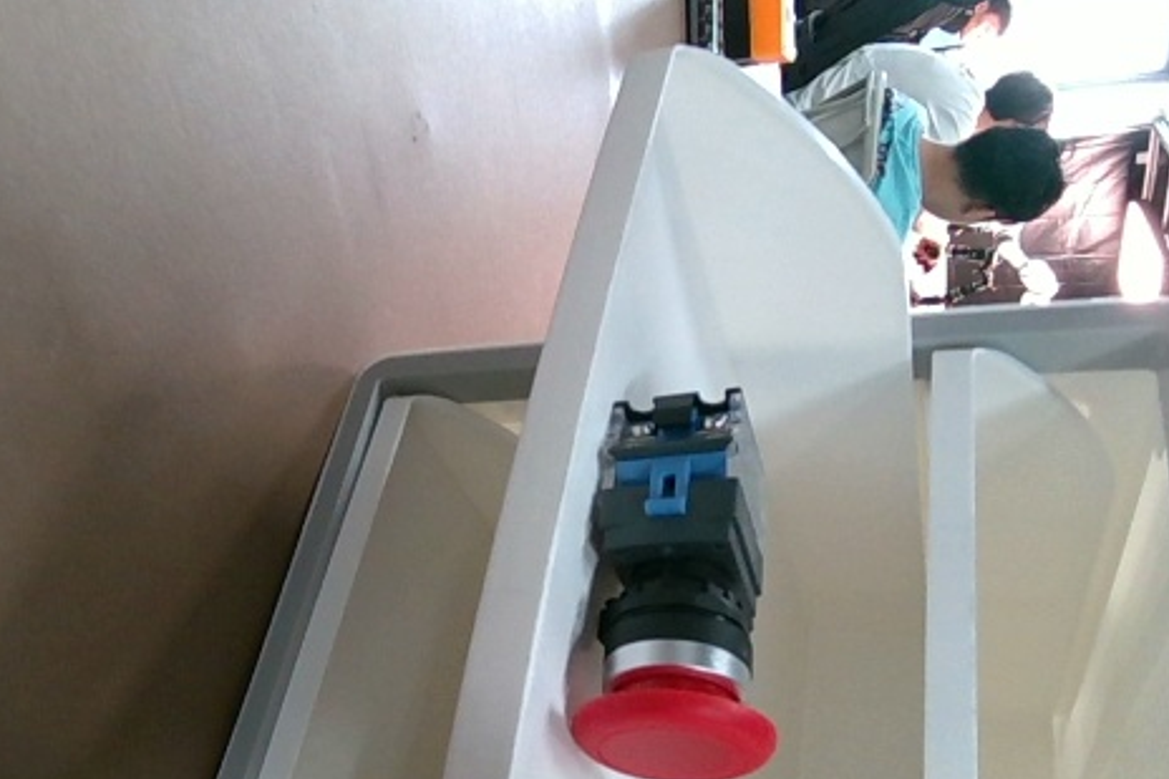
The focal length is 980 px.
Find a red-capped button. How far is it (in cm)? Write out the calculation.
Location: (673, 722)
Endpoints: (573, 724), (772, 724)
Span in pixels = 772 − 573 = 199 px
Real span ≈ 3.6 cm
Distance from the camera = focal length × real span / span in pixels = 980 × 3.6 / 199 = 17.7 cm
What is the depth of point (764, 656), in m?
0.34
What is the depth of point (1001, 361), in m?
0.30
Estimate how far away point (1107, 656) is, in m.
0.41
